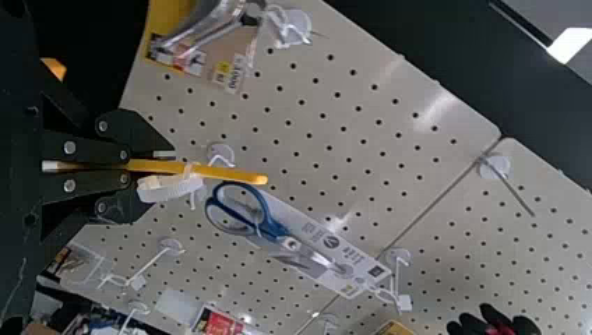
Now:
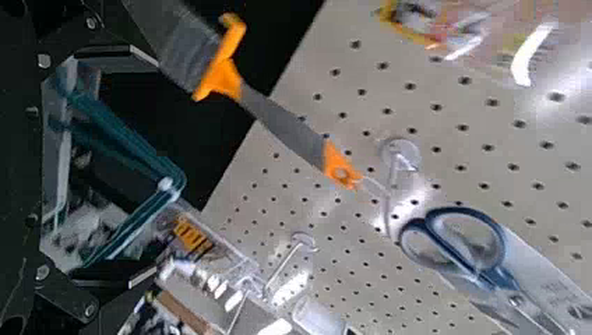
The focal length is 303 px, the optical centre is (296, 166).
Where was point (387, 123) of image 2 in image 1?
[205, 133]
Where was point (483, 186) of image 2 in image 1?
[284, 171]
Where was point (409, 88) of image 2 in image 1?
[212, 105]
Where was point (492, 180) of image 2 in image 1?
[287, 166]
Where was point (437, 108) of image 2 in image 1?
[234, 117]
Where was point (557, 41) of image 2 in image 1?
[243, 65]
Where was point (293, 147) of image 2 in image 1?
hidden
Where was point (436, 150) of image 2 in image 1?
[244, 148]
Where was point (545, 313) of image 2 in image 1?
[314, 248]
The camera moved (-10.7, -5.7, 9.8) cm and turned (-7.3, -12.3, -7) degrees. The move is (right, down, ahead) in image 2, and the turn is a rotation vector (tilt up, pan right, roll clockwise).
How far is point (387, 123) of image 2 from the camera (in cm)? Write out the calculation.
Match in image 1: (205, 133)
Lens distortion: small
With the camera's turn undone = (205, 133) rotated by (7.3, 12.3, 7) degrees = (278, 88)
Disparity in x = 278 - 387 = -109 px
Pixels from centre = 278 - 296 = -18 px
Depth = (focal length * move right - pixels from centre * move ahead) / disparity = (303 * (-10.7) - (-18) * 9.8) / (-109) = (-3242.1 - (-176.4)) / (-109) = -3065.7 / (-109) = 28.1 cm
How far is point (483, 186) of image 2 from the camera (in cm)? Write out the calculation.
Match in image 1: (284, 171)
Lens distortion: small
With the camera's turn undone = (284, 171) rotated by (7.3, 12.3, 7) degrees = (352, 135)
Disparity in x = 352 - 483 = -131 px
Pixels from centre = 352 - 296 = 56 px
Depth = (focal length * move right - pixels from centre * move ahead) / disparity = (303 * (-10.7) - 56 * 9.8) / (-131) = (-3242.1 - 548.8) / (-131) = -3790.9 / (-131) = 28.9 cm
